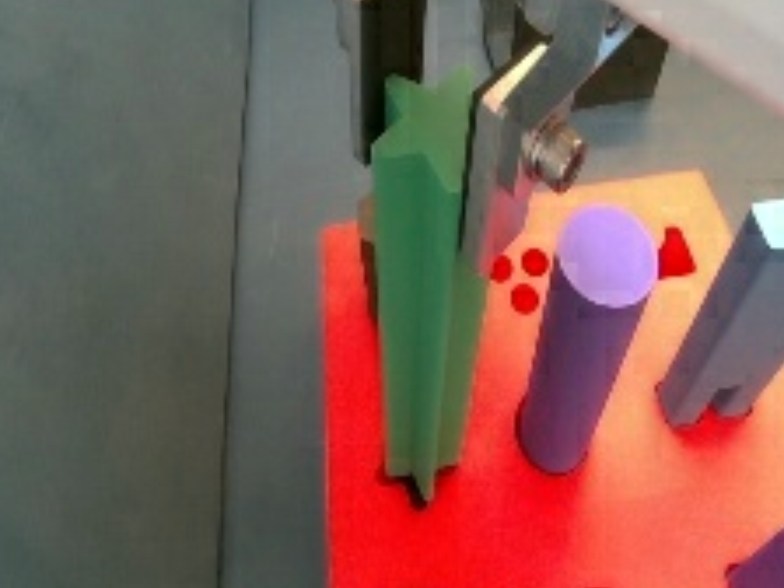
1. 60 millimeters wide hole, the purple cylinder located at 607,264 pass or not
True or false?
true
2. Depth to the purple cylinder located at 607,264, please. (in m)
0.177
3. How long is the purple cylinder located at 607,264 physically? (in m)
0.100
